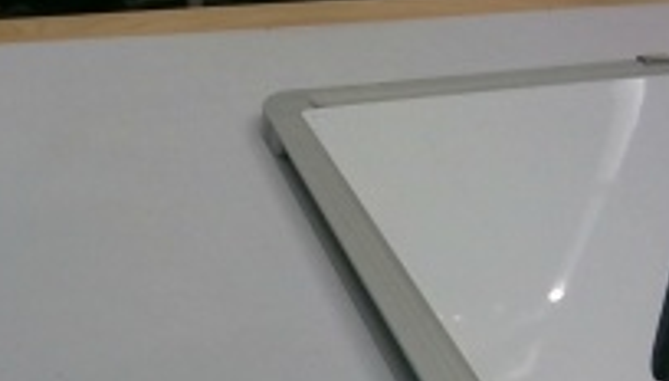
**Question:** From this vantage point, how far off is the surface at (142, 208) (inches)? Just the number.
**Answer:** 10.9

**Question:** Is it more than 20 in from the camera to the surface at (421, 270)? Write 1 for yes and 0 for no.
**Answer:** 0

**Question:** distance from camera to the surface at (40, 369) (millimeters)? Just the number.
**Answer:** 204

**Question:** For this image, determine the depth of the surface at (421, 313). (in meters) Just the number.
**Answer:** 0.227

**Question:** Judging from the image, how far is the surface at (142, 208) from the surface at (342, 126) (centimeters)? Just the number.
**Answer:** 10.0

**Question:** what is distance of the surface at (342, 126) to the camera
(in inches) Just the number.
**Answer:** 12.8

